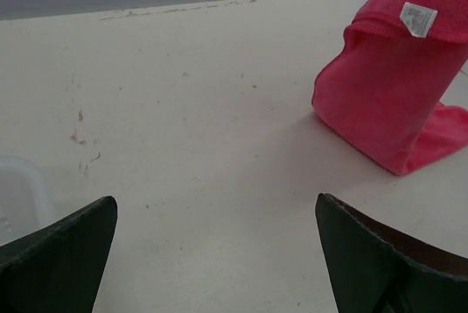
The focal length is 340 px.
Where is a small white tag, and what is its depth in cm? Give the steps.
Position in the image: (417, 17)
Endpoints: (400, 15), (431, 25)
Apparent span = √((431 − 400)² + (25 − 15)²) = 33 px
Actual span ≈ 2.8 cm
Distance = focal length × actual span / apparent span = 340 × 2.8 / 33 = 28.8 cm
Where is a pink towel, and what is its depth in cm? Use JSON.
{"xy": [380, 100], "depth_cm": 40.0}
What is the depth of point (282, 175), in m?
0.459
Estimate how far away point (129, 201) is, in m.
0.399
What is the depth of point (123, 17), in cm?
55.6
